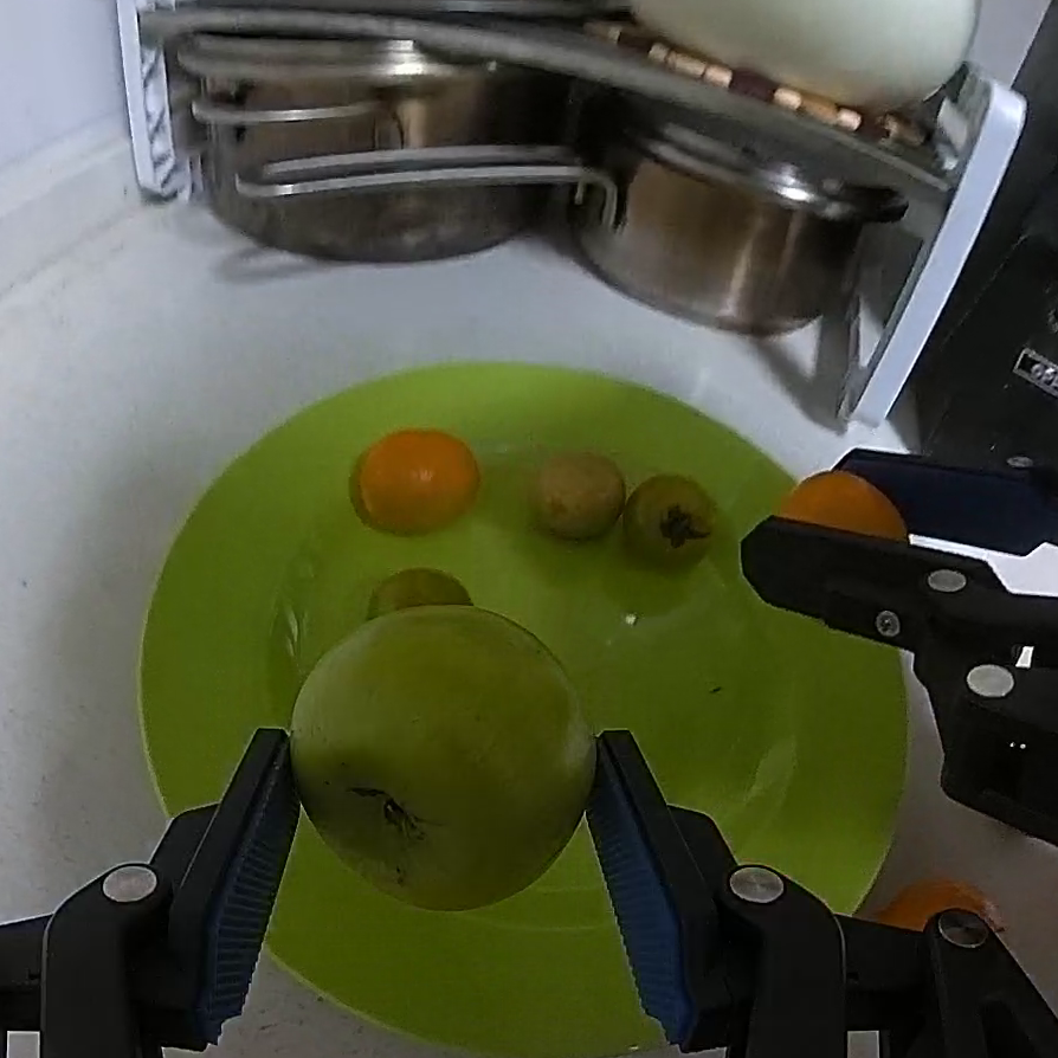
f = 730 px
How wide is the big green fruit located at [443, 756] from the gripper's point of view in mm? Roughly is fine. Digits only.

46

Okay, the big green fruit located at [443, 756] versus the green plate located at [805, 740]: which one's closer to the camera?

big green fruit

